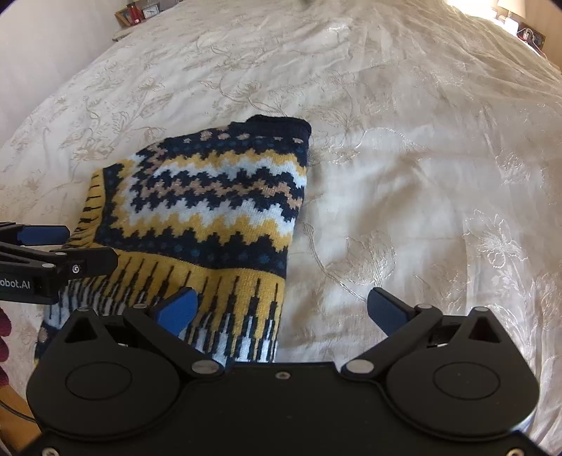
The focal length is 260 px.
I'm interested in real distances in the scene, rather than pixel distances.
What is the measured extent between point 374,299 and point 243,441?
0.319 feet

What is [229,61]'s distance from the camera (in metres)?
0.36

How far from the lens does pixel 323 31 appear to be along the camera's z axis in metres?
0.43

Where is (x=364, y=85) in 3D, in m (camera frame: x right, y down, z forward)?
(0.106, -0.193, 0.299)

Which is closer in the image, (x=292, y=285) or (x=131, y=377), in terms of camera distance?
(x=131, y=377)

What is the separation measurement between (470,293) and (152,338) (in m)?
0.20

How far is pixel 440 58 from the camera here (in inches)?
14.80

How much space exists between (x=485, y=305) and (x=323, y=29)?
57.3 cm

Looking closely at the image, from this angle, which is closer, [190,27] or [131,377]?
[131,377]

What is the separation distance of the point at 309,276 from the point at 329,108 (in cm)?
20.5

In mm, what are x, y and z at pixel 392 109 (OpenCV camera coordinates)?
(131, -147, 273)

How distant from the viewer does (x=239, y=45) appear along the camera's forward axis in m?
0.40

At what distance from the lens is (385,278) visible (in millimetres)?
173

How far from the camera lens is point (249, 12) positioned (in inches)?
21.72

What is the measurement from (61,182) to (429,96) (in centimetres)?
51.8

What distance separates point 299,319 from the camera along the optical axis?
16.5cm

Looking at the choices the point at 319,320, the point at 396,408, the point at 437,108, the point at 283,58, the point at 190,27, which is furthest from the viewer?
the point at 190,27

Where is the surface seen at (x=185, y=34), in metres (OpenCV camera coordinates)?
(-0.245, -0.487, 0.482)

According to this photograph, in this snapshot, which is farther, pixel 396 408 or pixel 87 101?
pixel 87 101

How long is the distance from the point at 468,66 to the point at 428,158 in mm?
394

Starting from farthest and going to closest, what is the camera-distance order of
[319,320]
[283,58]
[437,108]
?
[283,58] → [437,108] → [319,320]

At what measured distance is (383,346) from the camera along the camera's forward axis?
63mm

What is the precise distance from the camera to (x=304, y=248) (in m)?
0.19
